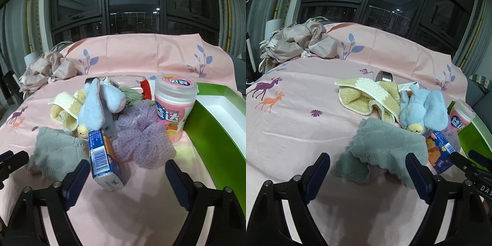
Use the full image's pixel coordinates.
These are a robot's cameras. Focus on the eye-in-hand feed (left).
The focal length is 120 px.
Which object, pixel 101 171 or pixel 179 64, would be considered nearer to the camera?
pixel 101 171

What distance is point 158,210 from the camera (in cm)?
11.3

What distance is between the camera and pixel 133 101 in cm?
23.8

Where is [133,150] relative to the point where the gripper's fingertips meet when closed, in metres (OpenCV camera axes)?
(0.008, -0.008, 0.025)

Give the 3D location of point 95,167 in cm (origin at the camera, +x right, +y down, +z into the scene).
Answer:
(-3.0, 4.8, 11.8)

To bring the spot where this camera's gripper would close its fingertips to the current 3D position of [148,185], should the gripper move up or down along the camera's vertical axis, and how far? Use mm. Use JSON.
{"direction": "down", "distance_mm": 43}

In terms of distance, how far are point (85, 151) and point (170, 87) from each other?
14.7 cm

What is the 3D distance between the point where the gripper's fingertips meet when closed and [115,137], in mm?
58

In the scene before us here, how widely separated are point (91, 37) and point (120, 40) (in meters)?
0.186

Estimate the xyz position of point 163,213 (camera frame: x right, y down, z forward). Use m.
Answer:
(0.050, 0.114, 0.108)

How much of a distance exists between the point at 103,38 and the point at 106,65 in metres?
0.167

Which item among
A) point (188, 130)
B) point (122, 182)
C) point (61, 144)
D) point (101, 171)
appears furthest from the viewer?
point (188, 130)

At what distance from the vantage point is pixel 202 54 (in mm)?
404

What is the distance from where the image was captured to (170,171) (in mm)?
91

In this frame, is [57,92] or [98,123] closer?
[98,123]

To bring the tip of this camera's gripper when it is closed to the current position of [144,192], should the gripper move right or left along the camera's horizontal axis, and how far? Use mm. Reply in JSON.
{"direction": "right", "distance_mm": 23}

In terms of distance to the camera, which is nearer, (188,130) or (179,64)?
(188,130)

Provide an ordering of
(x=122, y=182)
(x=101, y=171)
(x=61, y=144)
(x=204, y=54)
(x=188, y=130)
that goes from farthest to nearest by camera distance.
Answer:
(x=204, y=54)
(x=188, y=130)
(x=61, y=144)
(x=122, y=182)
(x=101, y=171)

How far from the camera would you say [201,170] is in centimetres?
14.4

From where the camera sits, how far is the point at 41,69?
45.9 cm

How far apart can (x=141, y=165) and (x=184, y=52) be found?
58.0 centimetres

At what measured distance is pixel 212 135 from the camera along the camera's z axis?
129 millimetres

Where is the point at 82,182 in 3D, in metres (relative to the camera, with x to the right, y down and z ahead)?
(-0.035, 0.051, 0.088)

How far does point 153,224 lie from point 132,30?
4.563ft

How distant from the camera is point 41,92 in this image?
44.3cm

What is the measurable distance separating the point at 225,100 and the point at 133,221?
14.80 inches

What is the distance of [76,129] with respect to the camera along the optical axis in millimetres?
230
